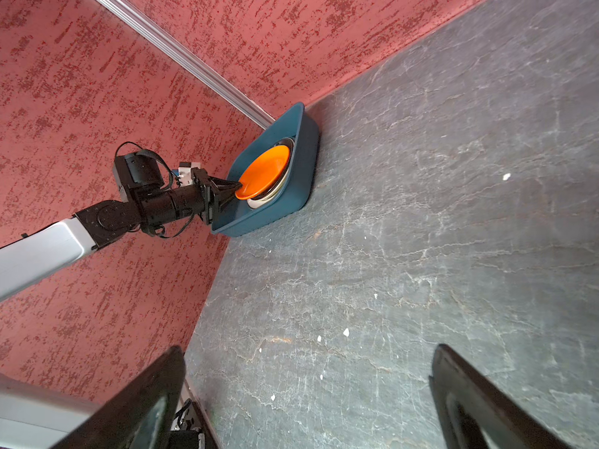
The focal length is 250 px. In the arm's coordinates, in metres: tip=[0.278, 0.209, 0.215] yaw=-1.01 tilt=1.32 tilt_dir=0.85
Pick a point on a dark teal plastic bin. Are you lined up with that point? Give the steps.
Dark teal plastic bin: pixel (301, 163)
Going straight down, the gripper lands at: (492, 406)
Offset right in the image ≈ -0.145 m
Offset up in the image ≈ 0.369 m
Image right, in the arm's axes = (cos(yaw), sin(yaw)) = (cos(-1.01), sin(-1.01)) = (0.532, -0.847)
Image up, in the arm's axes = (-sin(yaw), cos(yaw)) = (0.847, 0.532)
Move = offset right × image right + offset up × image up = -0.145 × (0.532, -0.847) + 0.369 × (0.847, 0.532) = (0.235, 0.319) m
Goal = tip + move = (0.278, 0.209) + (0.235, 0.319) = (0.513, 0.528) m
Length of the move = √(0.235² + 0.319²) = 0.396 m
Lined up (within 0.02 m)? 0.396 ≥ 0.02, so no
